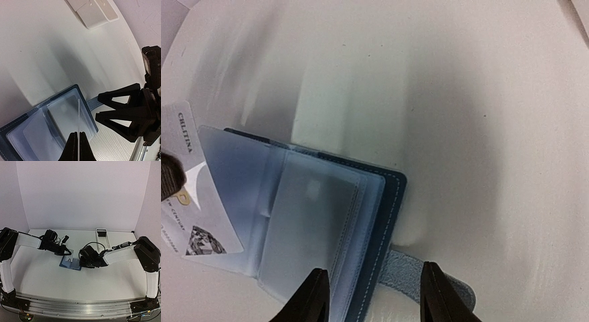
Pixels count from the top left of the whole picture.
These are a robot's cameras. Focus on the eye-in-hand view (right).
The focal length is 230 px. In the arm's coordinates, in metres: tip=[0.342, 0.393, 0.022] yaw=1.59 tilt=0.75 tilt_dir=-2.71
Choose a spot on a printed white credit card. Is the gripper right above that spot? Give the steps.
Printed white credit card: at (187, 130)
Spot straight below the gripper: (383, 267)
Gap right in the image ≈ -0.064 m
Gap up in the image ≈ 0.062 m
Image right, in the arm's axes = (cos(yaw), sin(yaw)) = (cos(1.59), sin(1.59)) = (-0.019, 1.000)
Image up, in the arm's axes = (-sin(yaw), cos(yaw)) = (-1.000, -0.019)
Move = gap right × image right + gap up × image up = -0.064 × (-0.019, 1.000) + 0.062 × (-1.000, -0.019) = (-0.061, -0.065) m
Target = tip + move = (0.342, 0.393) + (-0.061, -0.065) = (0.281, 0.328) m
Length of the move = √((-0.061)² + (-0.065)²) = 0.089 m
Lined up (within 0.02 m)? 0.089 ≥ 0.02, so no
